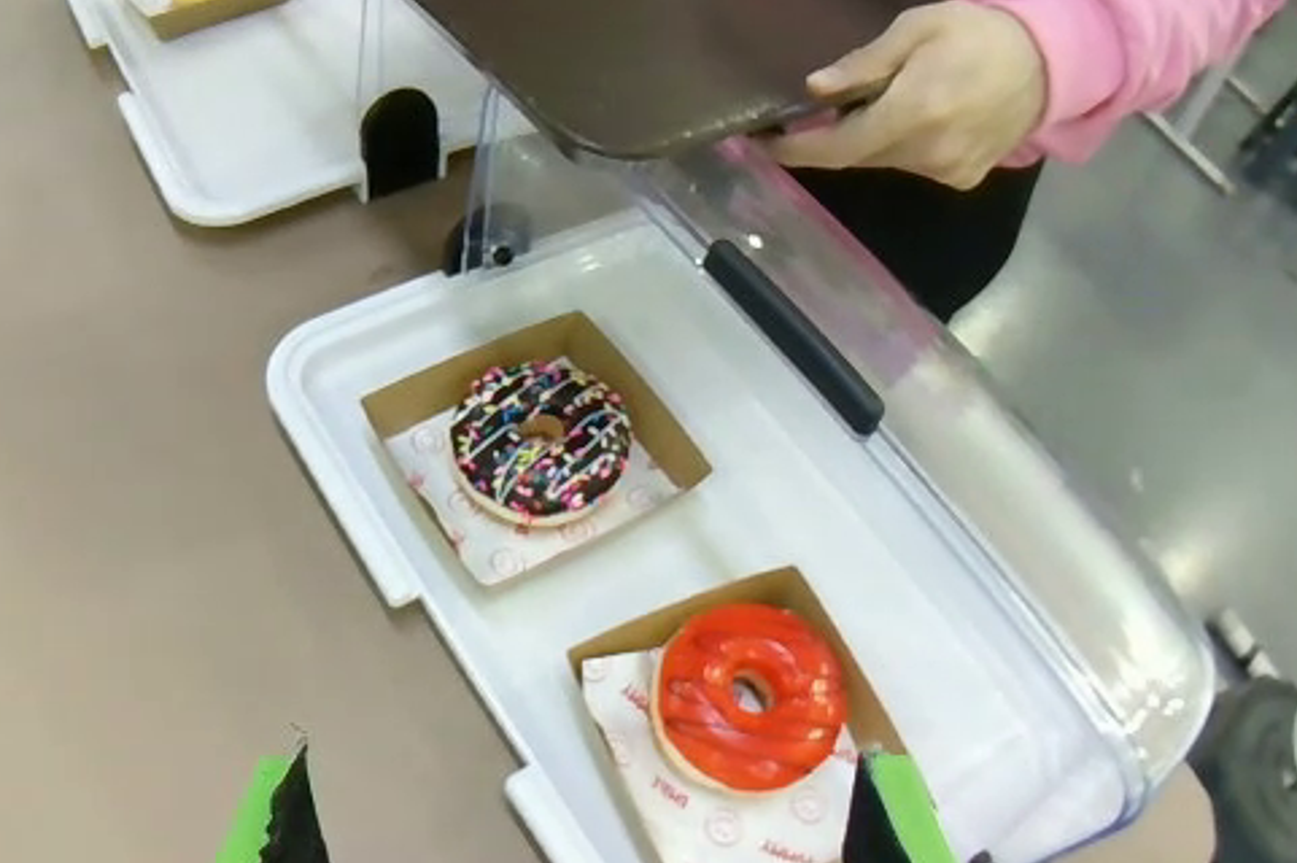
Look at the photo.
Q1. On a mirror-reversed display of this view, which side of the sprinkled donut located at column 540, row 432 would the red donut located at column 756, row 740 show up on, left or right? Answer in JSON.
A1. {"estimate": "left"}

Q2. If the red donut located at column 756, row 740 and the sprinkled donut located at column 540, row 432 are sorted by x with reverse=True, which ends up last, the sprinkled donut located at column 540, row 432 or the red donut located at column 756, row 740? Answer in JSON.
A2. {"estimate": "the sprinkled donut"}

